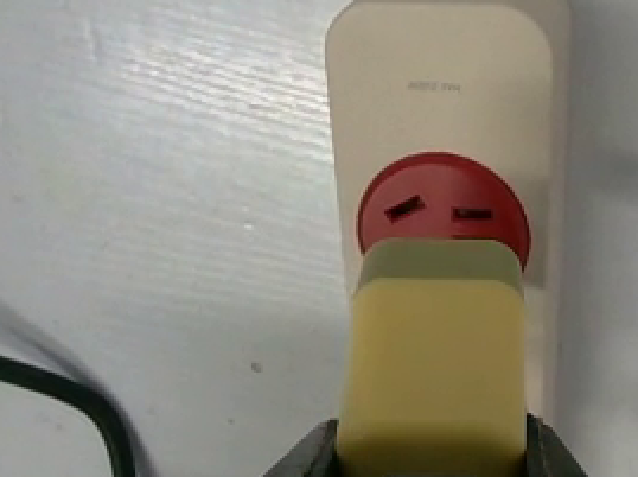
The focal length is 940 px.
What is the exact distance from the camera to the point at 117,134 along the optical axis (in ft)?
0.805

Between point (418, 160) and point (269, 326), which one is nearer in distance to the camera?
point (418, 160)

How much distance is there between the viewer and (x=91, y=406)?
0.284m

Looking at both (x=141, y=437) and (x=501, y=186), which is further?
(x=141, y=437)

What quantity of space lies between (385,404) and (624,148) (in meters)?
0.107

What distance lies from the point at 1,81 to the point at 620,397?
17.5 cm

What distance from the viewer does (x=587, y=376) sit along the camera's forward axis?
23.2 cm

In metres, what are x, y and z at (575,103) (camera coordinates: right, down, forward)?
(0.057, -0.030, 0.204)

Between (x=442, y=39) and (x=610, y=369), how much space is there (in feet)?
0.328

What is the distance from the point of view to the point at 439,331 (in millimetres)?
137

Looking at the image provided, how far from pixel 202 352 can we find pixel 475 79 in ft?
0.408

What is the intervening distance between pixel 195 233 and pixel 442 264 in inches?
4.49

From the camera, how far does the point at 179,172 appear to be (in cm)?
24.4

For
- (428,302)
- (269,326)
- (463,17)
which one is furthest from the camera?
(269,326)

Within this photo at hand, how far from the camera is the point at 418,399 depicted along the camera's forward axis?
0.417ft

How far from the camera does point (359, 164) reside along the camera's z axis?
0.197 metres

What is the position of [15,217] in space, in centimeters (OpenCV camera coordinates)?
(-8.0, -0.5, 26.7)

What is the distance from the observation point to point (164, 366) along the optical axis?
275mm

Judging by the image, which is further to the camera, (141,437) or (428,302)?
(141,437)

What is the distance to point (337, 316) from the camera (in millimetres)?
249

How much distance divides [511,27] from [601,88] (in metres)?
0.037

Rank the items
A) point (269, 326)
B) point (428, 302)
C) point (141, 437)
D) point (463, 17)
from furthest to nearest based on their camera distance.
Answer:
point (141, 437) > point (269, 326) > point (463, 17) > point (428, 302)

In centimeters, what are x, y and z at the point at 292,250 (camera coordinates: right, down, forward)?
(-0.6, 0.3, 24.4)
